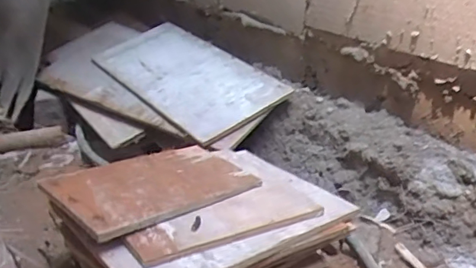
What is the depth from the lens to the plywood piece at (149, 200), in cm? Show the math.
Opposite edges: (71, 218), (255, 176)
True span across the line of sight ≈ 30.7 cm
Span in pixels = √((255 − 71)² + (218 − 176)²) = 189 px
Focal length ≈ 470 px
Distance from the camera = focal length × true span / span in pixels = 470 × 30.7 / 189 = 76.3 cm
